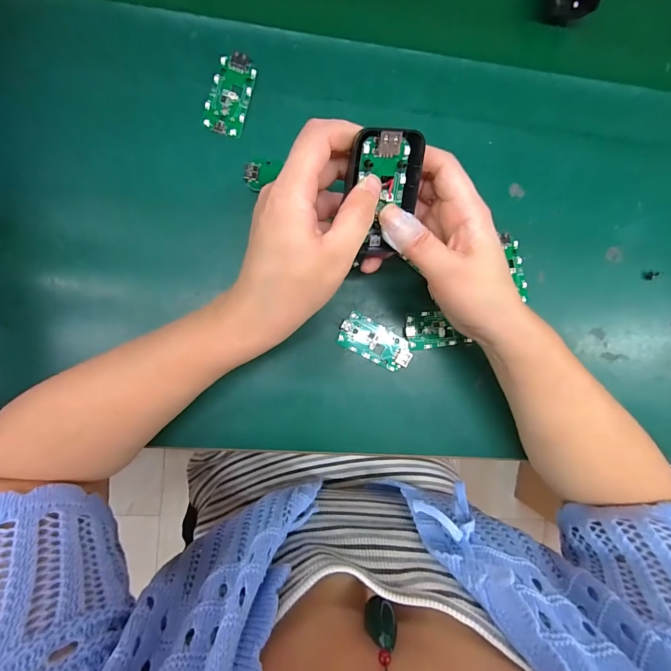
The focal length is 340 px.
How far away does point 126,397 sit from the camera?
0.197 m

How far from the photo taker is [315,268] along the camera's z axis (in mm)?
174

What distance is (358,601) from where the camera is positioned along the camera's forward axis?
191 mm

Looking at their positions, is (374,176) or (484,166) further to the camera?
(484,166)

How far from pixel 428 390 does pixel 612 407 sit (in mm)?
130

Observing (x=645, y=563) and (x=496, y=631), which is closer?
(x=496, y=631)

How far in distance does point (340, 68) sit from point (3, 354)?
355 mm

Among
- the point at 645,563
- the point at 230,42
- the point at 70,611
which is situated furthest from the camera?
the point at 230,42

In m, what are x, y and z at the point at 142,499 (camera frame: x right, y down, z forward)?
(-0.594, 0.505, 1.053)

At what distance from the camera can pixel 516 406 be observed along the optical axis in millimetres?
266

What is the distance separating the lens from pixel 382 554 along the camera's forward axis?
213 millimetres

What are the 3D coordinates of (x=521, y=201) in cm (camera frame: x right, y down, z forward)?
(16.6, -12.0, 30.5)

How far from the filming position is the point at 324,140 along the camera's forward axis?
0.175 meters

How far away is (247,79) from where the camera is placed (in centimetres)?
27.6

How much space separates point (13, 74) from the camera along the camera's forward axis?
0.260 metres

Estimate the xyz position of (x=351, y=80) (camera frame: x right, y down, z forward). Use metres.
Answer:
(0.013, -0.209, 0.280)

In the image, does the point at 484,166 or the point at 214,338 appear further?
the point at 484,166

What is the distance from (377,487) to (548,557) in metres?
0.132

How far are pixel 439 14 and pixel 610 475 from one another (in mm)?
532

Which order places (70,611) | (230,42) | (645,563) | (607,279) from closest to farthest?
1. (70,611)
2. (645,563)
3. (230,42)
4. (607,279)

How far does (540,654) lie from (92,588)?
0.211 meters

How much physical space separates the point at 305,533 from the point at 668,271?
0.392 m

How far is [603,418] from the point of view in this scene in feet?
0.800
